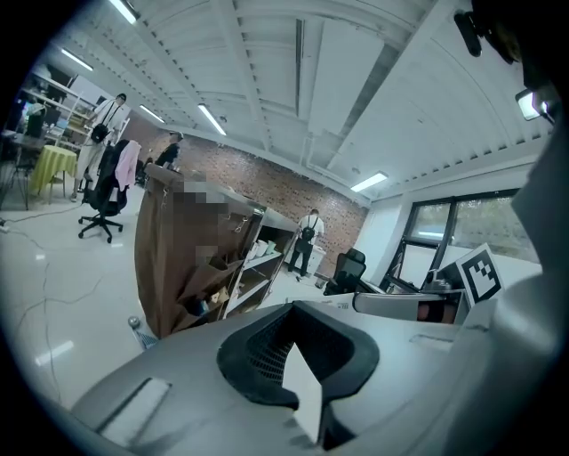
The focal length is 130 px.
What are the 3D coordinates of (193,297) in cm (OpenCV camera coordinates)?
(-30.7, 22.4, 36.4)

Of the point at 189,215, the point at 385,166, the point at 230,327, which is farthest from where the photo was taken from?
the point at 385,166

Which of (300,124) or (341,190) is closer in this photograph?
(300,124)

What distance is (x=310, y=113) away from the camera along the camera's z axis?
57.18 inches

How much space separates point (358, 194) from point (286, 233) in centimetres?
315.3

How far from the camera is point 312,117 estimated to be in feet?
4.958

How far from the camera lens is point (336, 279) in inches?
73.69

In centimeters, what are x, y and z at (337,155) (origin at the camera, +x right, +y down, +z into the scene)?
(101.0, -146.2, 236.5)

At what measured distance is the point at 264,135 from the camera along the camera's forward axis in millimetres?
2899

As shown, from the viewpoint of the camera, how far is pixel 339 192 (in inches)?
136.71

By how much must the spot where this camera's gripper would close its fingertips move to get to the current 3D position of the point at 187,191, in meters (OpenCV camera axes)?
(-0.227, -0.136, 0.142)

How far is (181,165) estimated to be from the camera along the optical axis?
357.6 cm

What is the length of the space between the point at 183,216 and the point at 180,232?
0.038 meters

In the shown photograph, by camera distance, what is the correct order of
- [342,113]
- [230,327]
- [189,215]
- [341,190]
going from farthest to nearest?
[341,190]
[342,113]
[189,215]
[230,327]

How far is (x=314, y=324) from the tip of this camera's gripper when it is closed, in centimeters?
3.6

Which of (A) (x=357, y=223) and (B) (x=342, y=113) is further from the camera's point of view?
(A) (x=357, y=223)

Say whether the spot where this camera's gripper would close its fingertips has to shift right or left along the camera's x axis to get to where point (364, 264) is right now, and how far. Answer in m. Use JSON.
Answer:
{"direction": "right", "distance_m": 1.209}

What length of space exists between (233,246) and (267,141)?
3598mm

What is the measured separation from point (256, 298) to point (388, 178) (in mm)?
3299

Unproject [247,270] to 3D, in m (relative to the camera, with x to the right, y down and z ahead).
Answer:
(-0.360, 0.383, 1.196)

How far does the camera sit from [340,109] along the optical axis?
1197mm

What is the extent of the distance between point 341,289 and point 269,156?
3665mm

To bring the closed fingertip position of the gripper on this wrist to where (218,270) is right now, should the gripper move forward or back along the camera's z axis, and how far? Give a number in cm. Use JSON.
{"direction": "forward", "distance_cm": 22.7}

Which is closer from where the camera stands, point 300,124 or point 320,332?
point 320,332

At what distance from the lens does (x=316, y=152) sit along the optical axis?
2.791 metres

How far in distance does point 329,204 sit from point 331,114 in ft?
7.689

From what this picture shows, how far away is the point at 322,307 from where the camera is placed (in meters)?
0.094
